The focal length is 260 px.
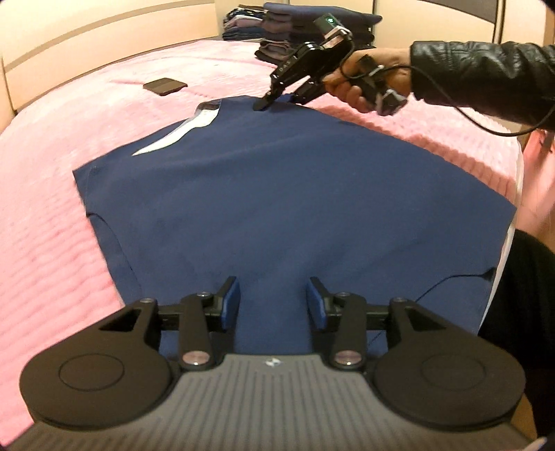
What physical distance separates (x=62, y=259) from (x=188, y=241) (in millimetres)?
142

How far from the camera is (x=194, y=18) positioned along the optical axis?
1360 millimetres

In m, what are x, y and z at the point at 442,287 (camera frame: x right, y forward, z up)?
(0.123, 0.155, -0.047)

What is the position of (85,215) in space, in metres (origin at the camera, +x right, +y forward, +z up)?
(-0.209, 0.233, 0.007)

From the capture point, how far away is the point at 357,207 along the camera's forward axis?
21.0 centimetres

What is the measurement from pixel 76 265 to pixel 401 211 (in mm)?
298

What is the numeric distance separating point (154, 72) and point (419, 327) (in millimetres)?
965

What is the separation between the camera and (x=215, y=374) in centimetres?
5.6

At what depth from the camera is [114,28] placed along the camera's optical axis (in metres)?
1.073

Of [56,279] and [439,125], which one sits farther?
[439,125]

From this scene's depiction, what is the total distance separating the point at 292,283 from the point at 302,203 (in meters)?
0.076

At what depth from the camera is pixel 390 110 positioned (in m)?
0.300

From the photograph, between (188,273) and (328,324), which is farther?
(188,273)

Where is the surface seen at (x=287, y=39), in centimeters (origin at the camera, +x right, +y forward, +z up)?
(4.0, 58.7, 50.7)

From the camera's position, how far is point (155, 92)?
523 millimetres

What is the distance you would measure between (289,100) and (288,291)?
333mm

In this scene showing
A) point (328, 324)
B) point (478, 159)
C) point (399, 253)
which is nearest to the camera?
point (328, 324)

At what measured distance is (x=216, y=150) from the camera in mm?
284

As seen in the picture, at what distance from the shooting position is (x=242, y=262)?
17.8 centimetres

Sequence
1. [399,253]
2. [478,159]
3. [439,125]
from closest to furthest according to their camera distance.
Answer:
[399,253], [478,159], [439,125]

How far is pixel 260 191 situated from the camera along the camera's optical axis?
228mm

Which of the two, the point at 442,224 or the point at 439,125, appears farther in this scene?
the point at 439,125

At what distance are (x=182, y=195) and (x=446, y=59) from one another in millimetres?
356
